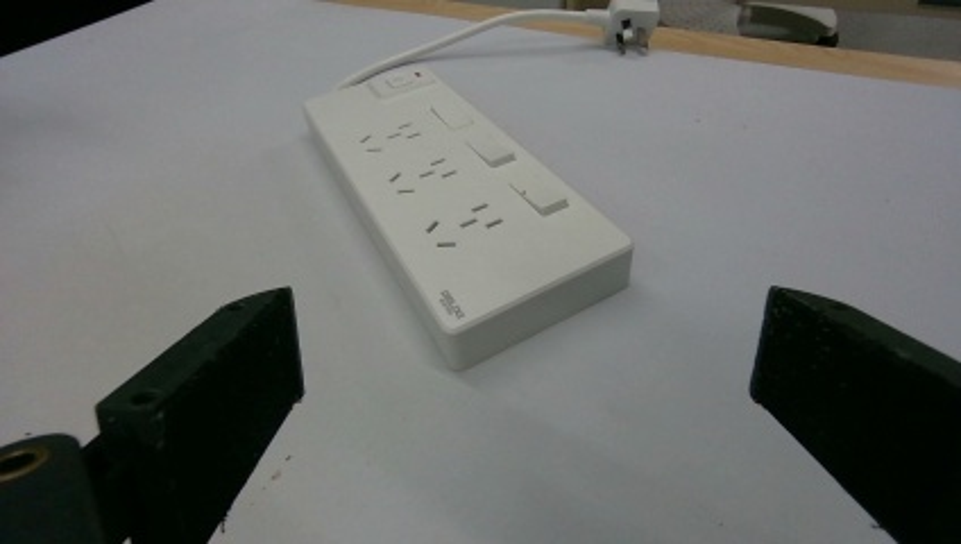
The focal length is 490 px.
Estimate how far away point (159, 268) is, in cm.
24.8
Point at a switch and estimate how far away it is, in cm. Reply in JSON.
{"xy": [492, 153], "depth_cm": 24.6}
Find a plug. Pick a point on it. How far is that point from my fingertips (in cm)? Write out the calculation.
Where the fingertips would meet: pixel (518, 309), depth ≈ 11.2 cm
Plug: pixel (638, 28), depth ≈ 36.6 cm
Ahead = object depth - fingertip depth = 36.6 - 11.2 = 25.4 cm
Right of the fingertips ≈ 11.0 cm
Down from the fingertips ≈ -19.2 cm
Straight-line distance = sqrt(ahead^2 + right^2 + down^2) = sqrt(25.4^2 + 11.0^2 + (-19.2)^2) = 33.7 cm
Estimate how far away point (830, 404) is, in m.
0.077
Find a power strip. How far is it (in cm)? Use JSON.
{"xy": [506, 255], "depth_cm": 19.9}
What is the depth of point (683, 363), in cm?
18.5
